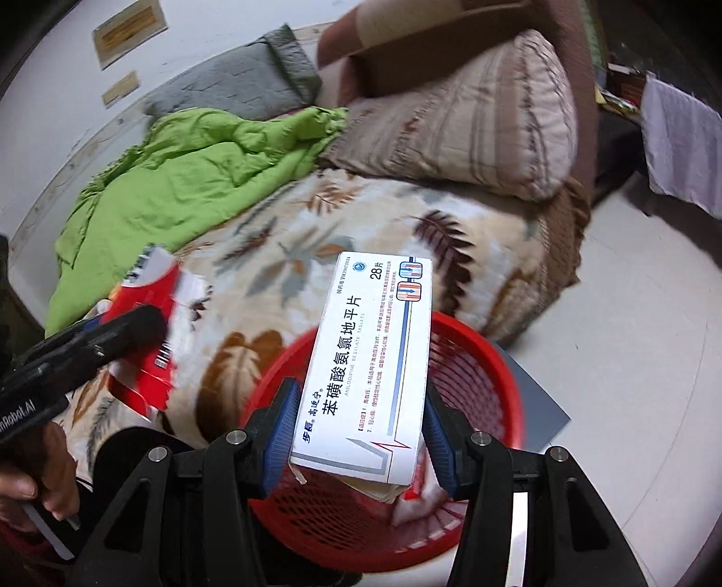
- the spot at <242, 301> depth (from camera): 329 mm.
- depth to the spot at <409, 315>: 120 mm.
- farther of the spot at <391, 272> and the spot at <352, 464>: The spot at <391, 272>.
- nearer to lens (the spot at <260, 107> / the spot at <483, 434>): The spot at <483, 434>.
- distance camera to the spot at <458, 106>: 326 mm.
